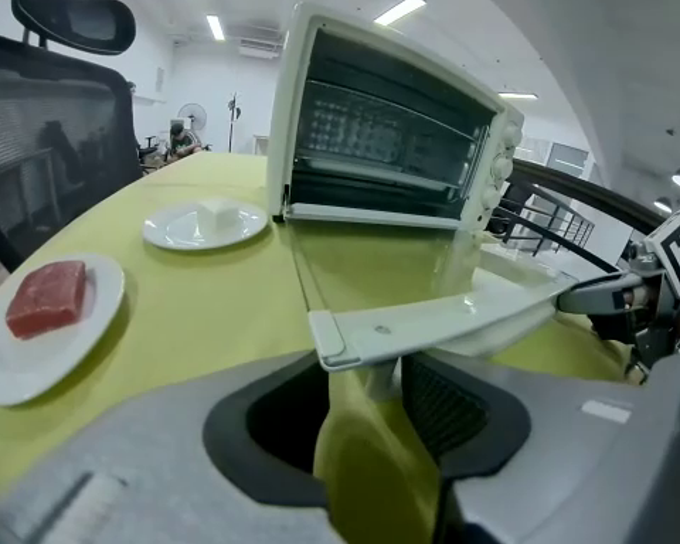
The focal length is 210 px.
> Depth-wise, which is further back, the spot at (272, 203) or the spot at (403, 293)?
the spot at (272, 203)
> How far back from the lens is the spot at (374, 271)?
~23 centimetres
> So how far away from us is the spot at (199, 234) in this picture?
~22 centimetres
